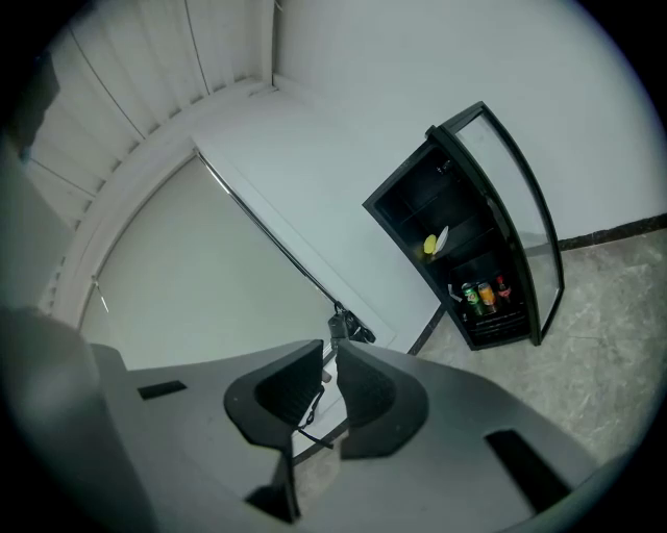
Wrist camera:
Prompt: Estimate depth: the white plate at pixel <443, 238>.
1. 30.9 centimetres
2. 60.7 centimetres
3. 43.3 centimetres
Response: 2. 60.7 centimetres

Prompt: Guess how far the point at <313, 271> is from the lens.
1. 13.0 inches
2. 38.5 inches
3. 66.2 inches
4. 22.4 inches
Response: 2. 38.5 inches

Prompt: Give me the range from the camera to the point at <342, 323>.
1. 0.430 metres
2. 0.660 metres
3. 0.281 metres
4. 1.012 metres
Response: 4. 1.012 metres

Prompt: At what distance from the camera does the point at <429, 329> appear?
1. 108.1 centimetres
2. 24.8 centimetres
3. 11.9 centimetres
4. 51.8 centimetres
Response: 1. 108.1 centimetres

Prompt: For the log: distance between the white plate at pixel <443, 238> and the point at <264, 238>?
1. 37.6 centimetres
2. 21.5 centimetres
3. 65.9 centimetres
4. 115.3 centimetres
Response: 4. 115.3 centimetres

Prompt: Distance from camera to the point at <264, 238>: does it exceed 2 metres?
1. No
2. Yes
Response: 1. No

